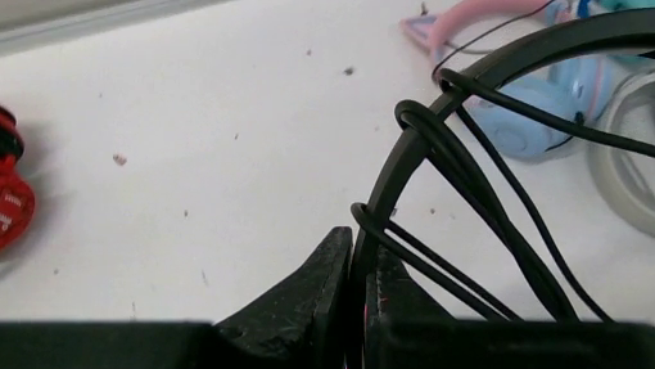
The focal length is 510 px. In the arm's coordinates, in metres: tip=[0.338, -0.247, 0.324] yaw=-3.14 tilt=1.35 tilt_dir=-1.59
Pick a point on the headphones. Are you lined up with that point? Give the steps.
Headphones: at (1, 198)
Going straight down, the gripper lands at: (359, 243)
Offset right in the picture ≈ -0.289 m
Offset up in the picture ≈ 0.122 m
Picture right, in the arm's axes = (cos(yaw), sin(yaw)) = (cos(-3.14), sin(-3.14)) = (-1.000, -0.002)
Picture up, in the arm's axes = (-sin(yaw), cos(yaw)) = (0.002, -1.000)
Move = offset right × picture right + offset up × picture up = -0.289 × (-1.000, -0.002) + 0.122 × (0.002, -1.000) = (0.289, -0.121) m
Goal = tip + move = (0.338, -0.247) + (0.289, -0.121) = (0.627, -0.368) m
Distance to move = √(0.289² + (-0.121)²) = 0.313 m
Lined up (within 0.02 m)? 0.313 ≥ 0.02, so no
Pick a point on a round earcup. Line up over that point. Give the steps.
Round earcup: at (522, 138)
Going straight down, the gripper lands at: (359, 243)
Offset right in the picture ≈ 0.158 m
Offset up in the picture ≈ 0.205 m
Picture right, in the arm's axes = (cos(yaw), sin(yaw)) = (cos(-3.14), sin(-3.14)) = (-1.000, -0.002)
Picture up, in the arm's axes = (-sin(yaw), cos(yaw)) = (0.002, -1.000)
Move = offset right × picture right + offset up × picture up = 0.158 × (-1.000, -0.002) + 0.205 × (0.002, -1.000) = (-0.158, -0.205) m
Goal = tip + move = (0.338, -0.247) + (-0.158, -0.205) = (0.180, -0.452) m
Distance to move = √((-0.158)² + (-0.205)²) = 0.259 m
Already lined up (within 0.02 m)? 0.259 ≥ 0.02, so no
